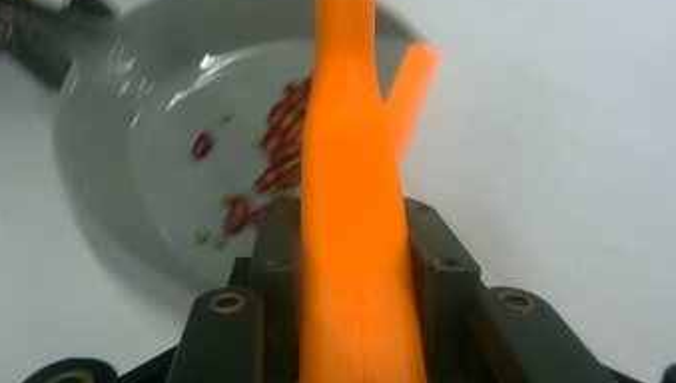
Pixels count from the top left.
<question>At what distance from the camera does pixel [336, 248] appear?</question>
<answer>8.6 cm</answer>
<question>Check whether pixel [316, 200] lies at a greater depth than the pan seen at [144, 158]. Return a boolean.</question>
<answer>false</answer>
<question>Say the depth of the beans seen at [278, 166].</question>
<answer>20.7 cm</answer>
<question>How far does the camera sit from pixel [278, 340]?</question>
<answer>7.6 cm</answer>
<question>Which of the two, pixel [479, 158] or pixel [417, 248], is further from the camera?</question>
<answer>pixel [479, 158]</answer>
<question>From where this photo was taken, how far away is pixel [160, 140]?</question>
<answer>21.6 cm</answer>
